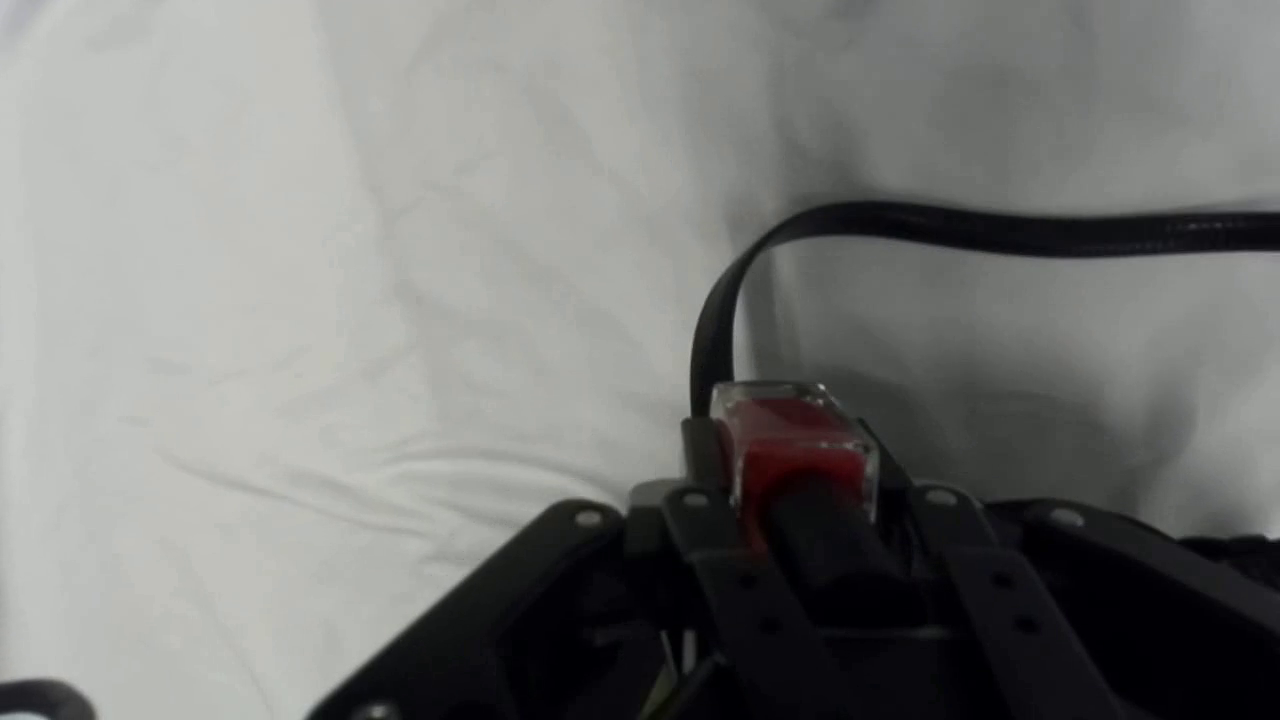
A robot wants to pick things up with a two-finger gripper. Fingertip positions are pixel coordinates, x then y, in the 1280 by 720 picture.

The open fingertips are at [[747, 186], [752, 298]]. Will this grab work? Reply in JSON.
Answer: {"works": true}

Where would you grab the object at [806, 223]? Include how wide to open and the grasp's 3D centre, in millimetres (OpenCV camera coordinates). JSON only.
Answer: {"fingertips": [[841, 160], [848, 278]], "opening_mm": 45, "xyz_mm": [77, -55, 281]}

